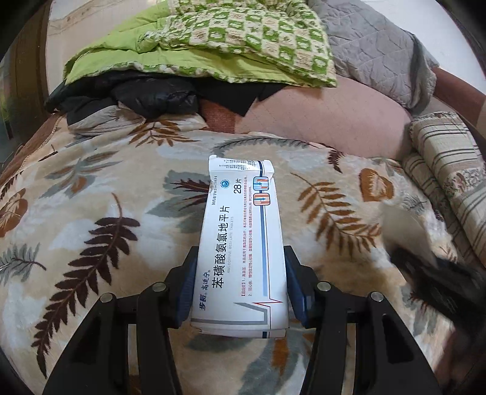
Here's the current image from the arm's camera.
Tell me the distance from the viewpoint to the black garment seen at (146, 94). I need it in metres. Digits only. 0.280
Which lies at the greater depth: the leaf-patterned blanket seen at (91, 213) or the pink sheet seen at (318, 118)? pink sheet
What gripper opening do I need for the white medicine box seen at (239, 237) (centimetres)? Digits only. 4.9
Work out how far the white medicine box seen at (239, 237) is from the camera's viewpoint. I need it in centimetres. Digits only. 10.9
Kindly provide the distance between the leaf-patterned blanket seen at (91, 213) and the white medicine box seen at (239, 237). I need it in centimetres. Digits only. 19.3
